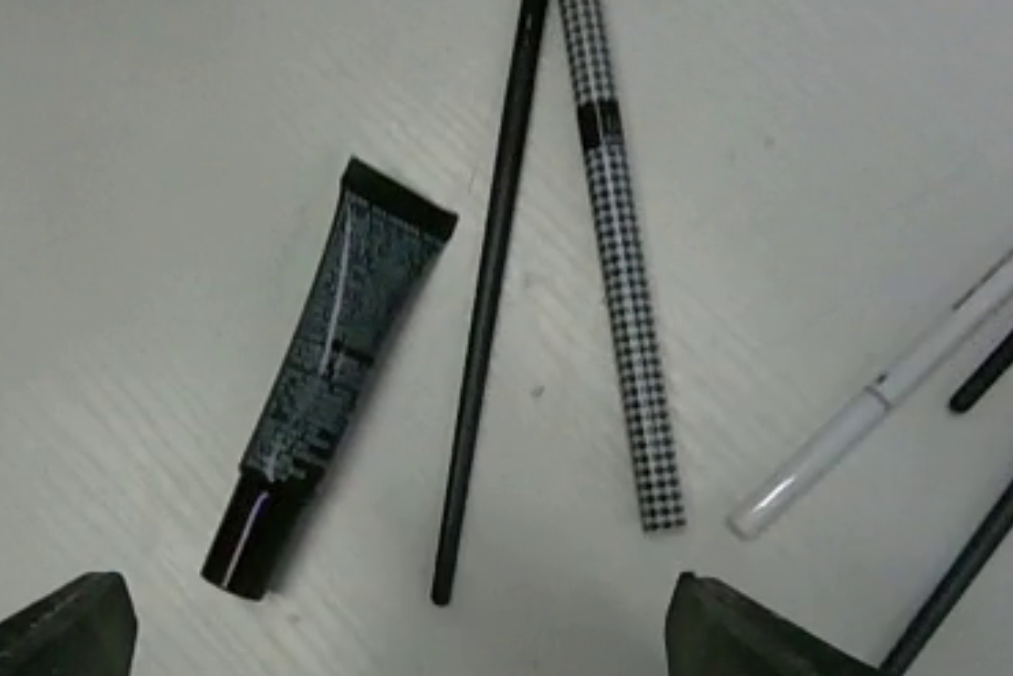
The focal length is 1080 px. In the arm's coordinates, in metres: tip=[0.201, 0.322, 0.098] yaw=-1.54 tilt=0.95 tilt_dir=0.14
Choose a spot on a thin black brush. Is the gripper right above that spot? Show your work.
Thin black brush: pixel (491, 247)
Spot straight below the gripper: (464, 577)
Offset right in the image ≈ 0.007 m
Offset up in the image ≈ 0.072 m
Image right, in the arm's axes = (cos(yaw), sin(yaw)) = (cos(-1.54), sin(-1.54)) = (0.031, -1.000)
Image up, in the arm's axes = (-sin(yaw), cos(yaw)) = (1.000, 0.031)
Move = offset right * image right + offset up * image up = 0.007 * (0.031, -1.000) + 0.072 * (1.000, 0.031) = (0.072, -0.005) m
Goal = tip + move = (0.201, 0.322) + (0.072, -0.005) = (0.273, 0.317) m
Distance to move = sqrt(0.072^2 + (-0.005)^2) = 0.072 m
Lined up (within 0.02 m)? 0.072 >= 0.02, so no
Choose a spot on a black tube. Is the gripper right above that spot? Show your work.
Black tube: pixel (327, 368)
Spot straight below the gripper: (464, 577)
Offset right in the image ≈ -0.028 m
Offset up in the image ≈ 0.045 m
Image right, in the arm's axes = (cos(yaw), sin(yaw)) = (cos(-1.54), sin(-1.54)) = (0.031, -1.000)
Image up, in the arm's axes = (-sin(yaw), cos(yaw)) = (1.000, 0.031)
Move = offset right * image right + offset up * image up = -0.028 * (0.031, -1.000) + 0.045 * (1.000, 0.031) = (0.044, 0.029) m
Goal = tip + move = (0.201, 0.322) + (0.044, 0.029) = (0.245, 0.351) m
Distance to move = sqrt(0.044^2 + 0.029^2) = 0.053 m
Lined up (within 0.02 m)? 0.053 >= 0.02, so no
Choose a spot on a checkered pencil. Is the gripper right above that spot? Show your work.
Checkered pencil: pixel (622, 236)
Spot straight below the gripper: (464, 577)
Offset right in the image ≈ 0.036 m
Offset up in the image ≈ 0.072 m
Image right, in the arm's axes = (cos(yaw), sin(yaw)) = (cos(-1.54), sin(-1.54)) = (0.031, -1.000)
Image up, in the arm's axes = (-sin(yaw), cos(yaw)) = (1.000, 0.031)
Move = offset right * image right + offset up * image up = 0.036 * (0.031, -1.000) + 0.072 * (1.000, 0.031) = (0.073, -0.034) m
Goal = tip + move = (0.201, 0.322) + (0.073, -0.034) = (0.274, 0.288) m
Distance to move = sqrt(0.073^2 + (-0.034)^2) = 0.081 m
Lined up (within 0.02 m)? 0.081 >= 0.02, so no
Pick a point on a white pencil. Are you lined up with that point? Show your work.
White pencil: pixel (1006, 275)
Spot straight below the gripper: (464, 577)
Offset right in the image ≈ 0.114 m
Offset up in the image ≈ 0.062 m
Image right, in the arm's axes = (cos(yaw), sin(yaw)) = (cos(-1.54), sin(-1.54)) = (0.031, -1.000)
Image up, in the arm's axes = (-sin(yaw), cos(yaw)) = (1.000, 0.031)
Move = offset right * image right + offset up * image up = 0.114 * (0.031, -1.000) + 0.062 * (1.000, 0.031) = (0.066, -0.112) m
Goal = tip + move = (0.201, 0.322) + (0.066, -0.112) = (0.267, 0.210) m
Distance to move = sqrt(0.066^2 + (-0.112)^2) = 0.130 m
Lined up (within 0.02 m)? 0.130 >= 0.02, so no
